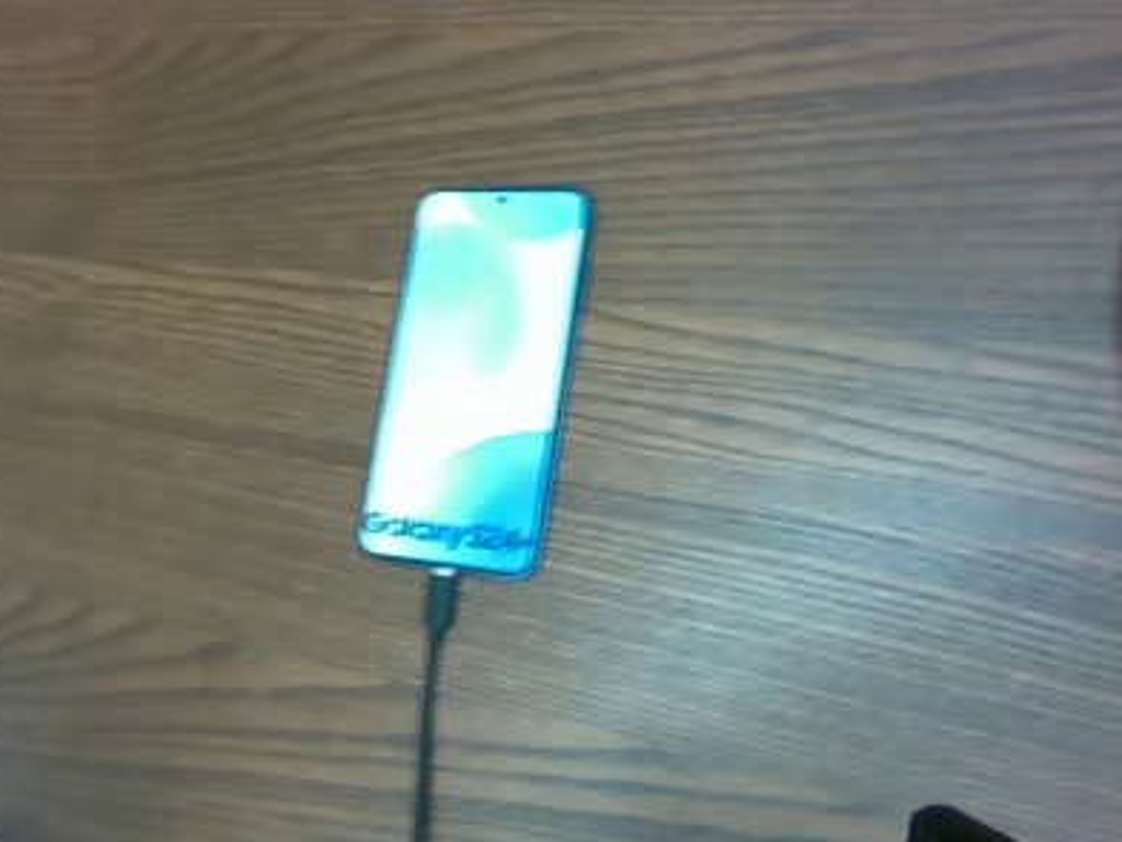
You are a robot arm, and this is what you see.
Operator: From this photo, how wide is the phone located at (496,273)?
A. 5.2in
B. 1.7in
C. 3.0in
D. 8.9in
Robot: C
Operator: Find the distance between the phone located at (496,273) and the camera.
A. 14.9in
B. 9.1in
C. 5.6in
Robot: A
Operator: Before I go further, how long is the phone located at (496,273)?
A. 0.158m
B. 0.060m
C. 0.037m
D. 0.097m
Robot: A
